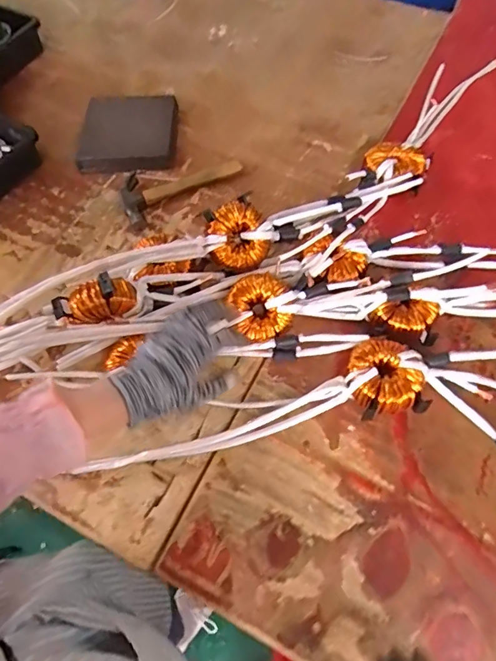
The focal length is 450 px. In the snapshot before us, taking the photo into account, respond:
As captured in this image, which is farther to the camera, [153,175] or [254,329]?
[153,175]

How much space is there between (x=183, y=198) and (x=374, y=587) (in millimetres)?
601

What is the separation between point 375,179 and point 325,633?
606mm

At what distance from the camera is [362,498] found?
526 mm

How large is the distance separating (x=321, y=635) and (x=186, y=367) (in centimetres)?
31.5

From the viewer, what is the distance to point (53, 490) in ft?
1.77

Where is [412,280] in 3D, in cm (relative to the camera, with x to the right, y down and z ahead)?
(22.1, -6.7, 59.8)

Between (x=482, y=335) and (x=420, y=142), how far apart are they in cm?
35.6

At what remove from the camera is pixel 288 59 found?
963 millimetres

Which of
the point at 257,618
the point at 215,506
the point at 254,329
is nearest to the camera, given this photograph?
the point at 257,618

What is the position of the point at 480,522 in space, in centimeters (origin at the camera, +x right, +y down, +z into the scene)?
(26.8, 22.2, 51.5)

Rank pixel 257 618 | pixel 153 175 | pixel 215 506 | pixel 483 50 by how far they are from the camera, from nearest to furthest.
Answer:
pixel 257 618, pixel 215 506, pixel 153 175, pixel 483 50

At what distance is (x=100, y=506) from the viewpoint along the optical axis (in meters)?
0.52

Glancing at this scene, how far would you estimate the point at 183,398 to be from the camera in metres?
0.43

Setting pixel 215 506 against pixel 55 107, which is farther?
pixel 55 107

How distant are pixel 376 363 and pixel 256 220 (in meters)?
0.25

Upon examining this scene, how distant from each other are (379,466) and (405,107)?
0.66 m

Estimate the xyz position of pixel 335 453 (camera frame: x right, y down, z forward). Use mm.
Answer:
(109, 152, 553)

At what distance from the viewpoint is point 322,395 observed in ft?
1.82

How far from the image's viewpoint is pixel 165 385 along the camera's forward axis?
0.43 metres

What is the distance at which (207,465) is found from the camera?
0.54 metres

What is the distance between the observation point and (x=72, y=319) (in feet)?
1.84
